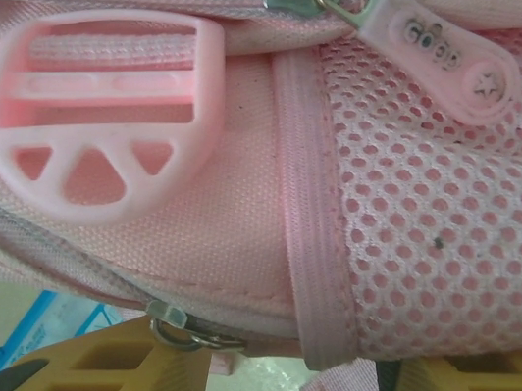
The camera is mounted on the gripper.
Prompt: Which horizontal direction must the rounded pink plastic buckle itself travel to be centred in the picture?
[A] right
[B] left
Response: [A] right

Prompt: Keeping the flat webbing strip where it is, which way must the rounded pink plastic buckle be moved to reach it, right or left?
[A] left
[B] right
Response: [B] right

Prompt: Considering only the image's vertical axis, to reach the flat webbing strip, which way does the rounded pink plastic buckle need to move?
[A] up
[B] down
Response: [B] down

